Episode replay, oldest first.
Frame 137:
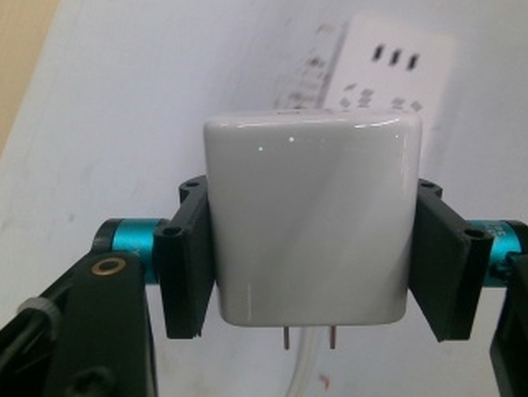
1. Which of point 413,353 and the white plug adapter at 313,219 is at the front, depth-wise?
The white plug adapter at 313,219.
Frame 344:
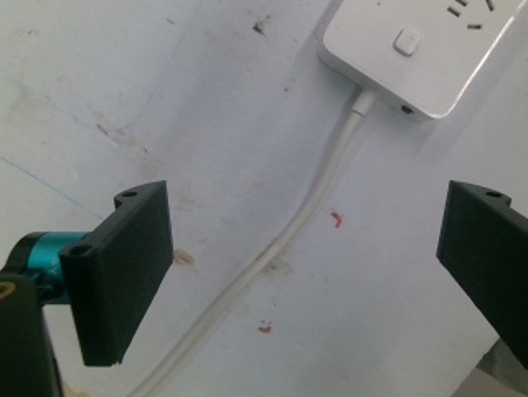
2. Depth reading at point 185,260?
Roughly 10.1 inches.
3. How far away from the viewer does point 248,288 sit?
Roughly 10.1 inches.
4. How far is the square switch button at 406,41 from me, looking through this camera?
Roughly 7.7 inches.
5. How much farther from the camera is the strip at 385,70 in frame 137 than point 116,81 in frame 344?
1.6 inches.
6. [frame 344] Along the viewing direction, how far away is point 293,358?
Roughly 10.3 inches.
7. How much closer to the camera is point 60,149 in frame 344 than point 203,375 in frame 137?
2.1 inches.
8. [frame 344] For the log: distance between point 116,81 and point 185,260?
Roughly 5.1 inches.
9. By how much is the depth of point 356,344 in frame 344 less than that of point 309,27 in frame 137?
2.7 inches.
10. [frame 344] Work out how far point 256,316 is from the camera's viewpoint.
Roughly 10.2 inches.
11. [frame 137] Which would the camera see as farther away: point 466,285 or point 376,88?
Point 376,88.
